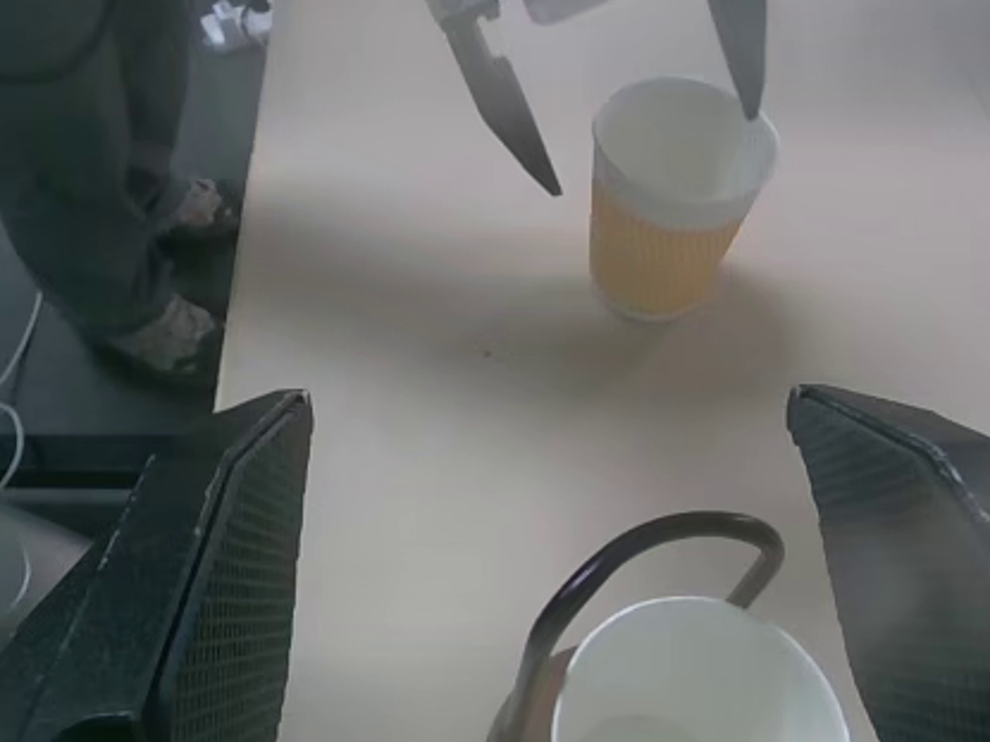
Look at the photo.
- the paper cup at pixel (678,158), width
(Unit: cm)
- About 6.2 cm.
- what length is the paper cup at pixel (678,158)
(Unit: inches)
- It's about 3.9 in long.
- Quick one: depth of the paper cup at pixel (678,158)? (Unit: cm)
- 38.3 cm or so.
